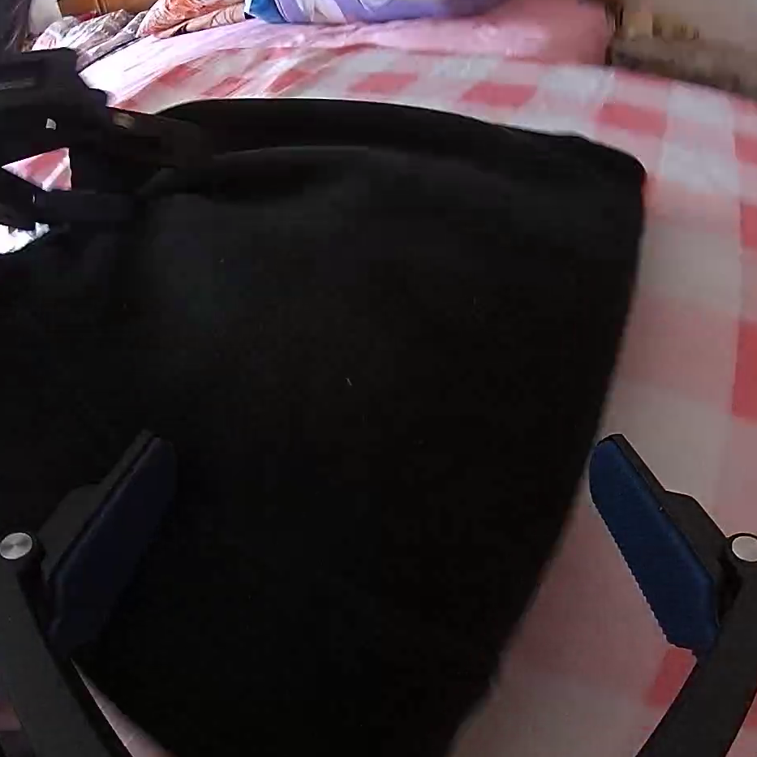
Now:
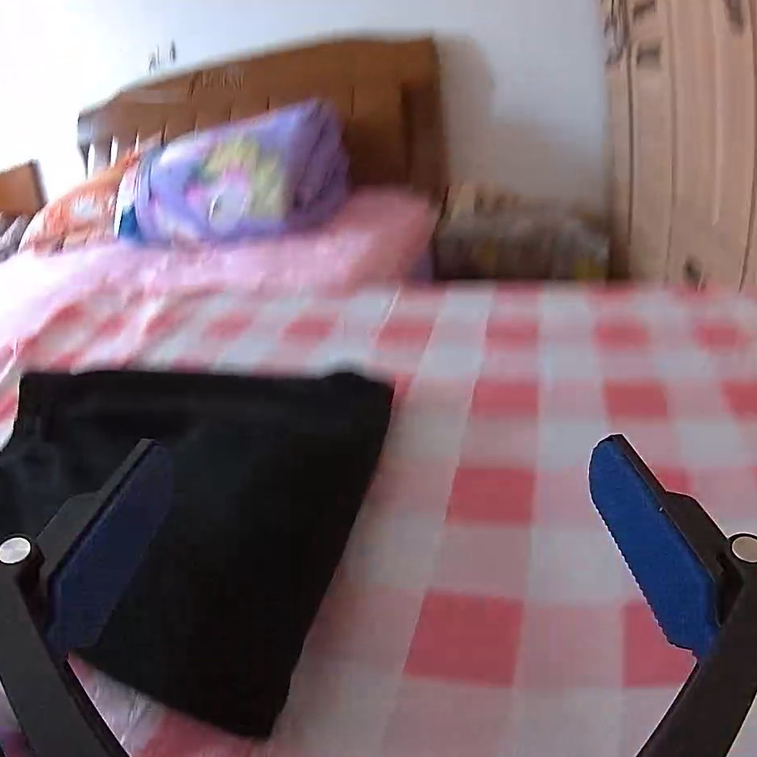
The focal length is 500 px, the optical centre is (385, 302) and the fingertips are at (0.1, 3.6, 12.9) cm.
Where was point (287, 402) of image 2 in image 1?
[494, 163]
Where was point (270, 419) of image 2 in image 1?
[466, 183]
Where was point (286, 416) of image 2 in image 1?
[494, 181]
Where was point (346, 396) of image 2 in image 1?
[587, 168]
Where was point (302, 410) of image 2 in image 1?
[518, 179]
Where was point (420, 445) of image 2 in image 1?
[684, 272]
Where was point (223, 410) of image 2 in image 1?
[388, 165]
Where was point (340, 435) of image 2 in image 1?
[585, 224]
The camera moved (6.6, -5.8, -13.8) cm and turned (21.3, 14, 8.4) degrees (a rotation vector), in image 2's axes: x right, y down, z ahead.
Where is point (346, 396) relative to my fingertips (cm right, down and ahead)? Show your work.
In image 1: (587, 168)
Lens distortion: too large to triangulate
Estimated depth ~ 38.8 cm
Right of the camera = (x - centre x) * depth / focal length = (346 - 385) * 38.8 / 500 = -3.0 cm
Down from the camera = (y - centre y) * depth / focal length = (396 - 302) * 38.8 / 500 = 7.3 cm
Offset = (right, down, depth) - fingertips = (-3.0, 7.3, 38.8) - (0.1, 3.6, 12.9) = (-3.1, 3.7, 25.9) cm
Between the fingers? no
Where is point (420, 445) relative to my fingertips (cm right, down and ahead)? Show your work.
In image 1: (684, 272)
Lens distortion: too large to triangulate
Estimated depth ~ 37.6 cm
Right of the camera ~ 2.7 cm
Down from the camera ~ 11.1 cm
Offset = (right, down, depth) - fingertips = (2.7, 11.1, 37.6) - (0.1, 3.6, 12.9) = (2.6, 7.5, 24.7) cm
Between the fingers? no
